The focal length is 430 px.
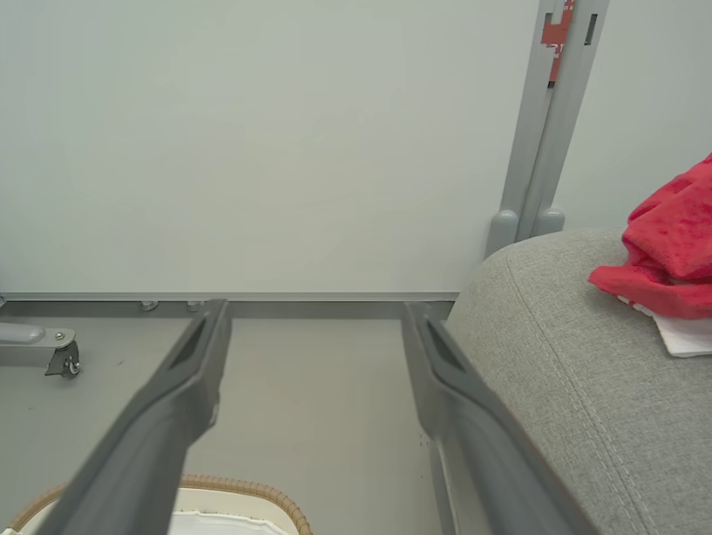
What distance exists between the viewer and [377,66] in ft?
2.017

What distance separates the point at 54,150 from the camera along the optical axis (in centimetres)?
65.9

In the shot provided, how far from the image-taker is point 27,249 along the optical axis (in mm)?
755

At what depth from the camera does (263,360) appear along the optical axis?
774 mm

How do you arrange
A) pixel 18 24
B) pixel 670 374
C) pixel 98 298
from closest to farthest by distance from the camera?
1. pixel 670 374
2. pixel 18 24
3. pixel 98 298

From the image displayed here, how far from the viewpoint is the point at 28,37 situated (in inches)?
22.65

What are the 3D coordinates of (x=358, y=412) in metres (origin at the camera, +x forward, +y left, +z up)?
(0.678, -0.005, -0.235)

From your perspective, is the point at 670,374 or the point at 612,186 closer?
the point at 670,374

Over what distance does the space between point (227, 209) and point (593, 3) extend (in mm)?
576

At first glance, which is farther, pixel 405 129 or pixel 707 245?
pixel 405 129

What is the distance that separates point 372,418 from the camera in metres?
0.667

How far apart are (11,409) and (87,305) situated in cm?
31.1

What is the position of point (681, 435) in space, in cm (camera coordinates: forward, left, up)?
(23.3, -17.2, -8.9)

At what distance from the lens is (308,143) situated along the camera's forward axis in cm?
66.5

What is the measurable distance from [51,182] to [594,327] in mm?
810

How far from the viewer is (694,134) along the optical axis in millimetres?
661

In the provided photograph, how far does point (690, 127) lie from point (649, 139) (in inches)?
2.09
